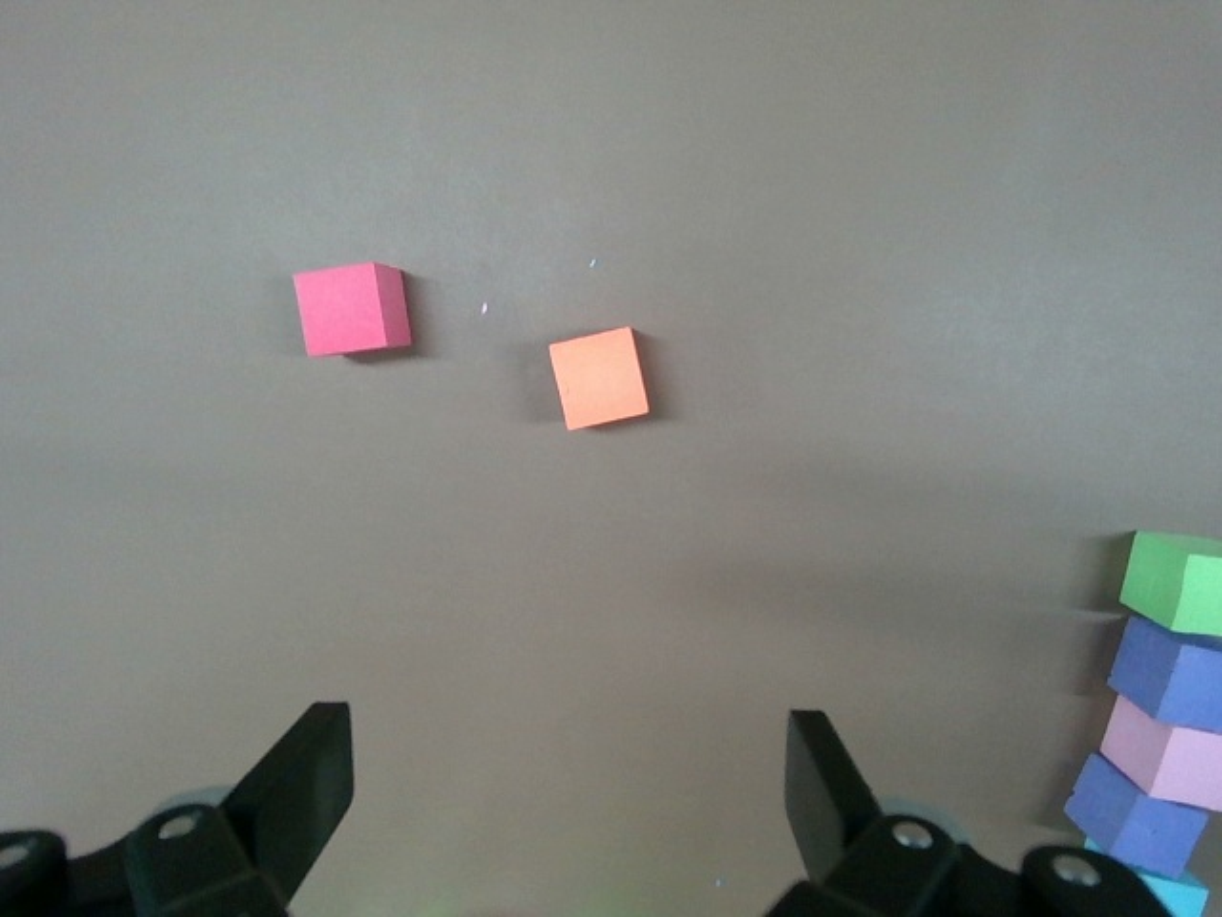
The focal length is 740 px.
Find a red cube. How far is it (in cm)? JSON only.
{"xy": [354, 308], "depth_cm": 51.8}
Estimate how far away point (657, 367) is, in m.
0.578
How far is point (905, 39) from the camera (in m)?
0.535
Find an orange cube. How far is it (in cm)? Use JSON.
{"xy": [600, 377], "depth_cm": 52.0}
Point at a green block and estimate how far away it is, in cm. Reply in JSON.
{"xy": [1175, 579], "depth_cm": 53.9}
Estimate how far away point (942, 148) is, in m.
0.547
